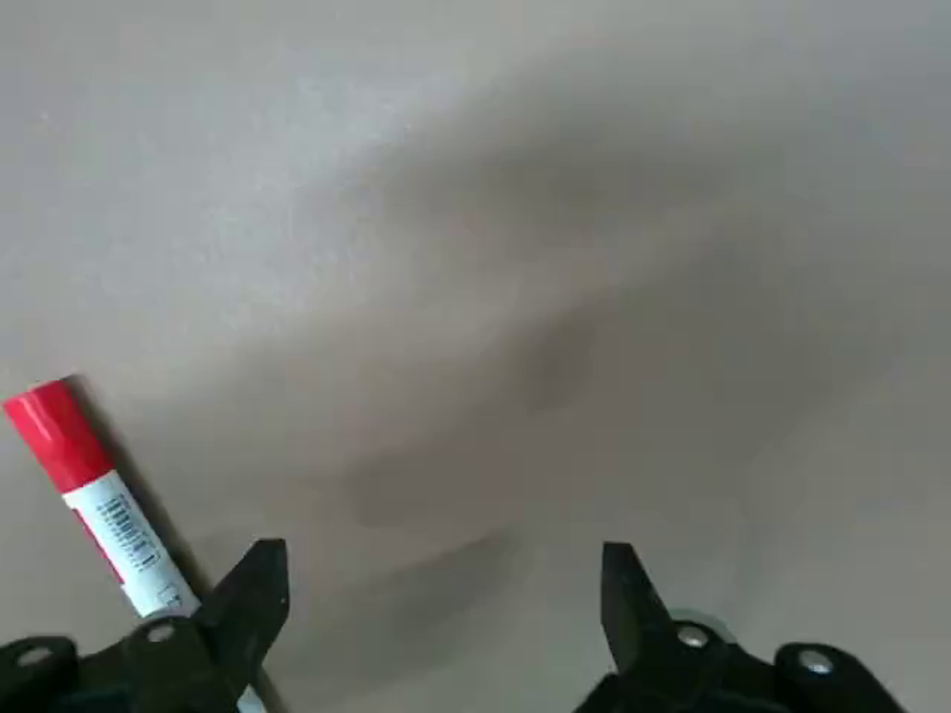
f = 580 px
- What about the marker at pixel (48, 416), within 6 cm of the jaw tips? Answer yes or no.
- No
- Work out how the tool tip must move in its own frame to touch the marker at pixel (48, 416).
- Left: 11.3 cm, up: 3.5 cm and forward: 0.7 cm
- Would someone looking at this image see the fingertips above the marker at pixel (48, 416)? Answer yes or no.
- No
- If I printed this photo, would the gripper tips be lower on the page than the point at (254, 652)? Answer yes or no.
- No
